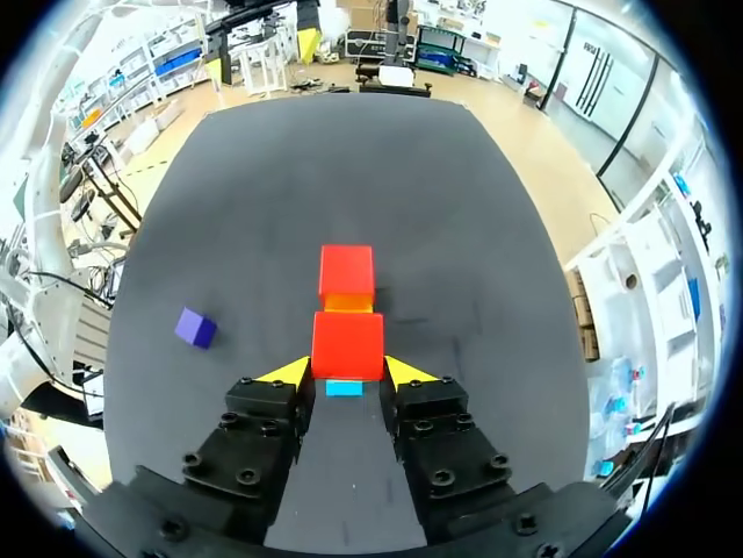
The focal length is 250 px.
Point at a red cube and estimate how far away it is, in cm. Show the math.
Pixel: (346, 337)
Edges: (313, 345), (382, 347)
Apparent span = sqrt((382 - 313)**2 + (347 - 345)**2) = 69 px
Actual span ~ 2.9 cm
Distance from the camera = focal length * actual span / apparent span = 250 * 2.9 / 69 = 10.5 cm
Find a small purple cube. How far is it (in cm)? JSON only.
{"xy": [194, 328], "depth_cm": 19.9}
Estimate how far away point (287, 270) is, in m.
0.26
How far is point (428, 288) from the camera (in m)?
0.26
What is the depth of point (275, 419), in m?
0.06
